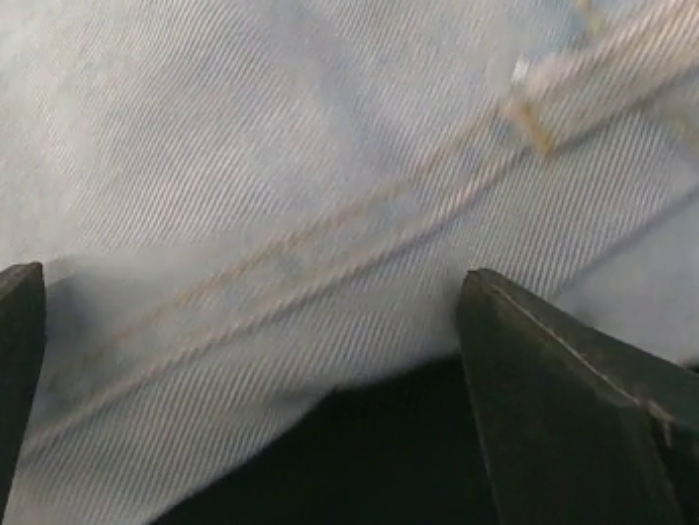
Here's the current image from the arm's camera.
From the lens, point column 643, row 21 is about 14.0 cm away.
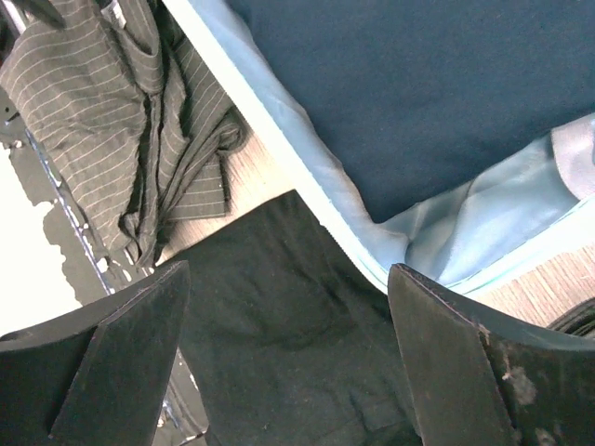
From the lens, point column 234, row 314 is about 32.5 cm away.
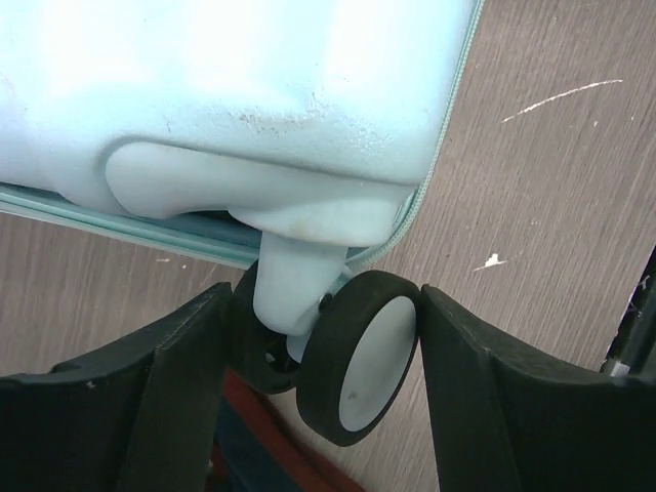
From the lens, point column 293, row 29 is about 8.5 cm away.
